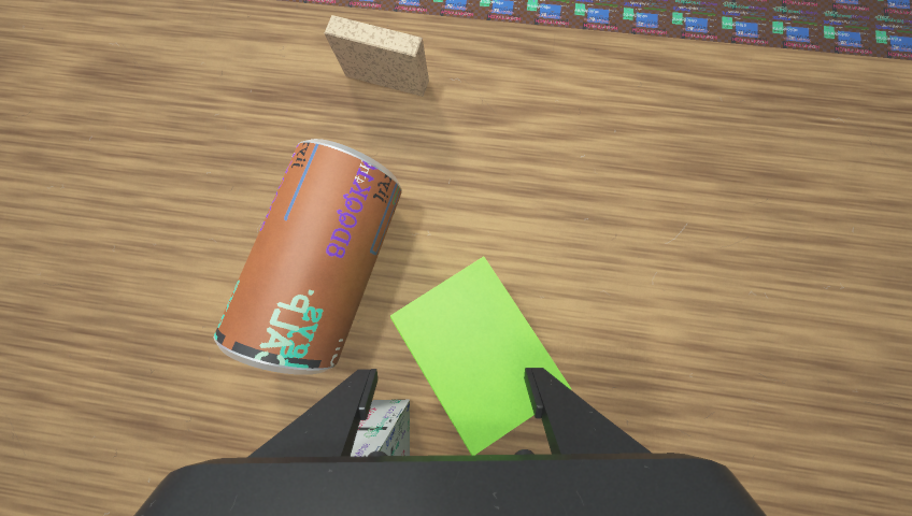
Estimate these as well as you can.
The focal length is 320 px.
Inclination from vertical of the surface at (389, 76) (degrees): 0°
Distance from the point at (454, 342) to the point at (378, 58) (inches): 7.7 inches
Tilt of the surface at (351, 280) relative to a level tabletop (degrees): 66°
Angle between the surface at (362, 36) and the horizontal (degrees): 2°
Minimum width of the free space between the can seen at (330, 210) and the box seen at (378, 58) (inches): 3.1 inches
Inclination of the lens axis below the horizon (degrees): 81°
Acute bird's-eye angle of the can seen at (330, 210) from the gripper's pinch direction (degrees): 71°
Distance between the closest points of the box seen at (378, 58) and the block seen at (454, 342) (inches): 5.5 inches
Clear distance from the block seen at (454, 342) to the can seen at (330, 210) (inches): 1.1 inches
